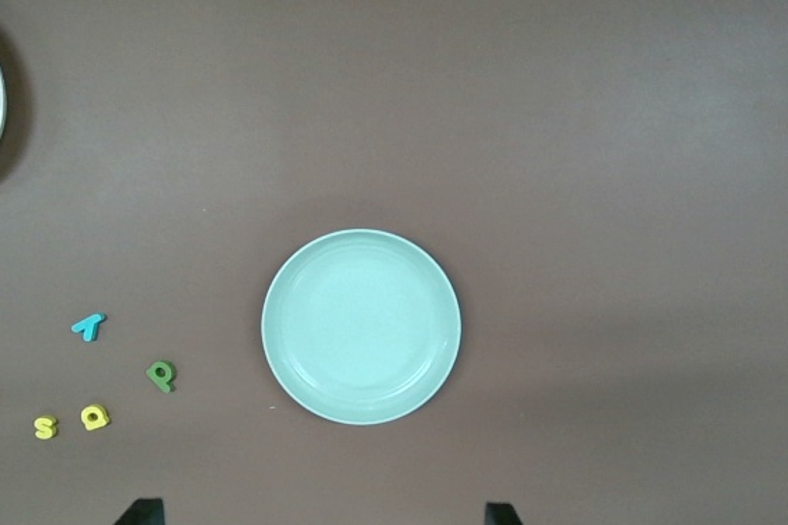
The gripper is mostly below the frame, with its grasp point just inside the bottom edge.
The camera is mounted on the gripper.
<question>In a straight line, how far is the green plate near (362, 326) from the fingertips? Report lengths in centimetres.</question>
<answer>40.0cm</answer>
